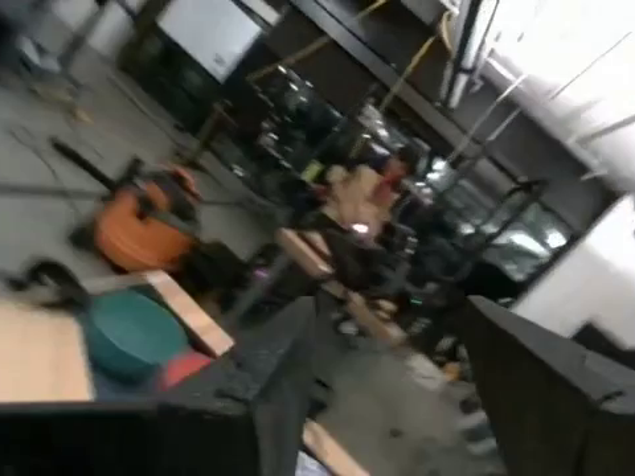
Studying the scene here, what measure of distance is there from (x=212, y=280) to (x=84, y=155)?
133.7 centimetres

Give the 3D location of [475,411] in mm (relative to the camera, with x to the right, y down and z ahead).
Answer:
(1100, 1209, 2874)

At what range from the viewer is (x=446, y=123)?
3.938 m

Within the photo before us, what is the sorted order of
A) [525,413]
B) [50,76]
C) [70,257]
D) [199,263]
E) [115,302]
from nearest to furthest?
[525,413] → [115,302] → [70,257] → [199,263] → [50,76]

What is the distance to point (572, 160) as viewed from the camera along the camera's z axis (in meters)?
3.863

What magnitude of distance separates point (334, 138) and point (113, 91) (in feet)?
7.299

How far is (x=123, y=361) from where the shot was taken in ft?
2.039

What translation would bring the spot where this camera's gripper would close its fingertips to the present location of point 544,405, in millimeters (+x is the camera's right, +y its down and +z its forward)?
(18, 7, -42)

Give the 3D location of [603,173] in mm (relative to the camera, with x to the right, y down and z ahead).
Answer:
(2714, -610, 3828)

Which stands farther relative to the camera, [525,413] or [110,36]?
[110,36]

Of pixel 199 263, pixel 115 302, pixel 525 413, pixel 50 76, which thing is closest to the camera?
pixel 525 413

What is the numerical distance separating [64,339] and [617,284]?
4380mm

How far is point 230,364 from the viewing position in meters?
0.071

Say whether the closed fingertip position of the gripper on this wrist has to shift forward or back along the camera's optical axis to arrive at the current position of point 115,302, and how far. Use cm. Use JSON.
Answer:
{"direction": "forward", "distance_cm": 57.5}

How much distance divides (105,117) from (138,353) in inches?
146.89

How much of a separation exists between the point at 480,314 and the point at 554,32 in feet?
12.310

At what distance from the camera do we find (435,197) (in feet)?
13.284

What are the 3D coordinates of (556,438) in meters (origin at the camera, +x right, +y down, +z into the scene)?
(0.037, 0.031, 0.064)

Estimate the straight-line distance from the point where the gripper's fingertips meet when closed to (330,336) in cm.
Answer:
302.9

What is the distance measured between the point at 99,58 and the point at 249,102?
1.532 m

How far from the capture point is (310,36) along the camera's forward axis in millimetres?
3946

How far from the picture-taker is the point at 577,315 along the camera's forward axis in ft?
12.321

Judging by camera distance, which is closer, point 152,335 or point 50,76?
point 152,335

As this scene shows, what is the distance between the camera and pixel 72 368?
1.437ft

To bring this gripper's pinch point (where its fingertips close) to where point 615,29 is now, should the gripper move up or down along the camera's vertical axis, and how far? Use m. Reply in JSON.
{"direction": "up", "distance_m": 1.387}

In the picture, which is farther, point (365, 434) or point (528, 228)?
point (528, 228)

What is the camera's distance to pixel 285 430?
0.076m
